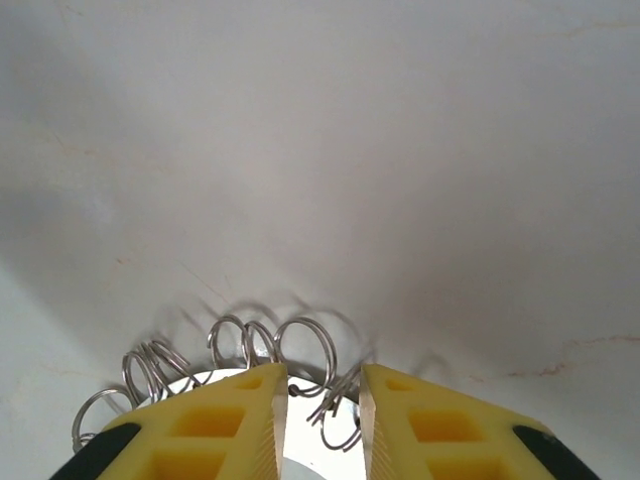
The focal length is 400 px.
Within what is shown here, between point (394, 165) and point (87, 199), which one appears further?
point (87, 199)

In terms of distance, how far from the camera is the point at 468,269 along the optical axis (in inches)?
4.25

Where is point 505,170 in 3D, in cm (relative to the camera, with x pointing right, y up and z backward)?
(4.9, 1.8, -10.3)

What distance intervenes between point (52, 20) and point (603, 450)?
0.23 m

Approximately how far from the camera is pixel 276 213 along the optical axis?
0.12 metres

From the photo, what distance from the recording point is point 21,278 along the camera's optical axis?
162 millimetres

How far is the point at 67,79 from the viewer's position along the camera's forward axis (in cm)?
14.6

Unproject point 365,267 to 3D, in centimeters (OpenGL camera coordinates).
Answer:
(1.3, -0.8, -11.7)

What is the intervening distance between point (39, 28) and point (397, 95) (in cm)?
13.9

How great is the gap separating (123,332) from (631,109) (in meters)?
0.17

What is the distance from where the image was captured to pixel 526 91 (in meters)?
0.10

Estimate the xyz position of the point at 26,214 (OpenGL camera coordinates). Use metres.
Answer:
(-0.119, 0.010, -0.158)

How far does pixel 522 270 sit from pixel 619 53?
0.06m

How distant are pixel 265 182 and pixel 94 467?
8.7 centimetres

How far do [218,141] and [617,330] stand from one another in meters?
0.12

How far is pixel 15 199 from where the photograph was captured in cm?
15.9

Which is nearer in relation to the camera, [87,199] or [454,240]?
[454,240]

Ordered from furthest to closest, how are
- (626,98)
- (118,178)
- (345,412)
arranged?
1. (118,178)
2. (345,412)
3. (626,98)

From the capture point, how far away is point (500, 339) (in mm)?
107

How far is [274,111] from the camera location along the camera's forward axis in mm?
122

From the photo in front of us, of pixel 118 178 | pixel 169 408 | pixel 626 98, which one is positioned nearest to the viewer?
pixel 169 408

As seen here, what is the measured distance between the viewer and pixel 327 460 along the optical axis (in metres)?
0.12
